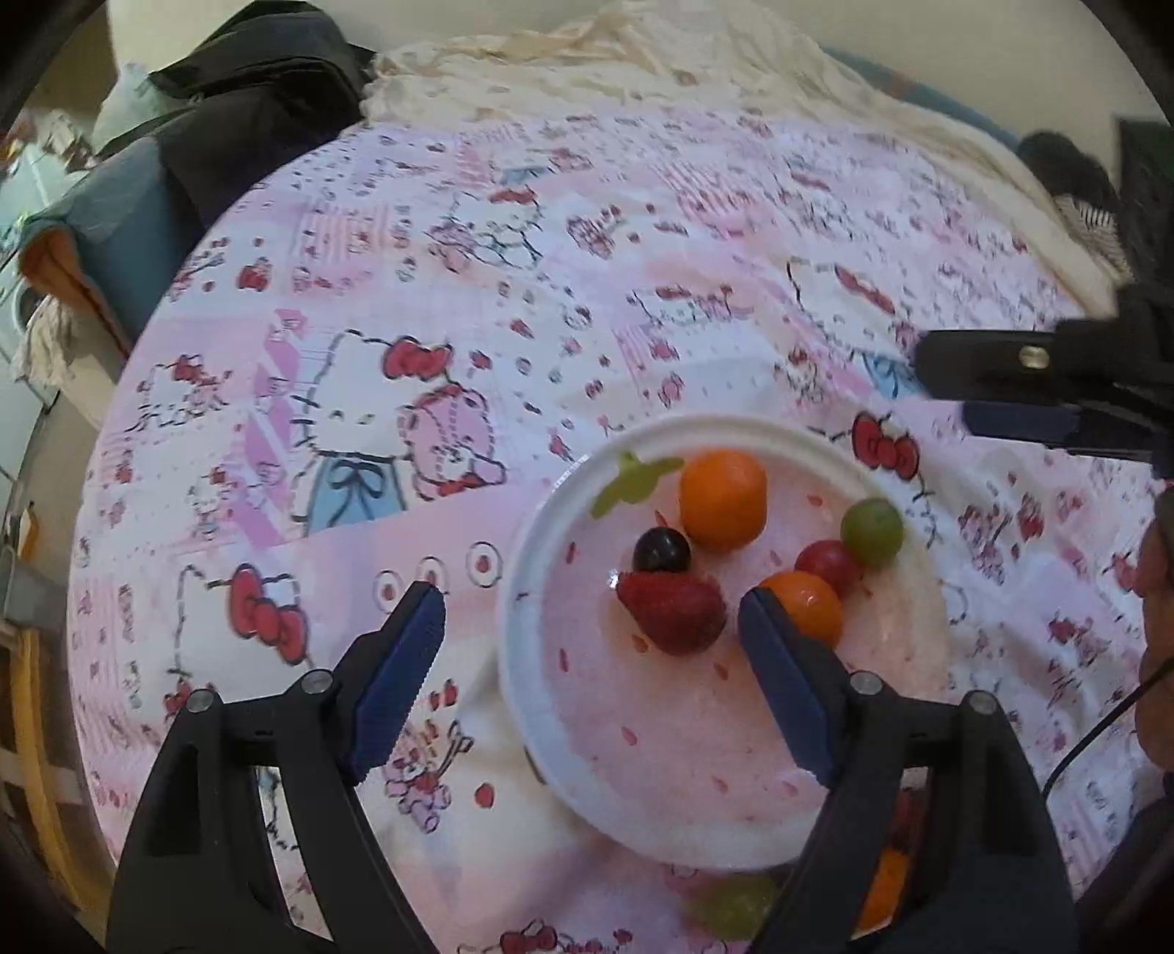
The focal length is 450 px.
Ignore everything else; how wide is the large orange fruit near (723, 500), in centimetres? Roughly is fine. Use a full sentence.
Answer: The physical width of the large orange fruit near (723, 500) comes out to 4 cm.
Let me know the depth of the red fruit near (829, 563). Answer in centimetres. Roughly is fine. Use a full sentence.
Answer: The camera sees the red fruit near (829, 563) at a depth of 17 cm.
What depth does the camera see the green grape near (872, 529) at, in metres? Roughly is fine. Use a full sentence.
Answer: From the viewpoint of this photo, the green grape near (872, 529) is 0.17 m away.
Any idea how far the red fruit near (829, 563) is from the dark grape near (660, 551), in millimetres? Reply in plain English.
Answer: Straight-line distance, the red fruit near (829, 563) to the dark grape near (660, 551): 75 mm.
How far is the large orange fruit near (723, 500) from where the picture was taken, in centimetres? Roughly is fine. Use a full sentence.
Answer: The large orange fruit near (723, 500) lies at roughly 18 cm from the camera.
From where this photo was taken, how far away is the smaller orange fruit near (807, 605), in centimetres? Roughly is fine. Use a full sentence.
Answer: Along the camera's viewing axis, the smaller orange fruit near (807, 605) is 15 cm out.
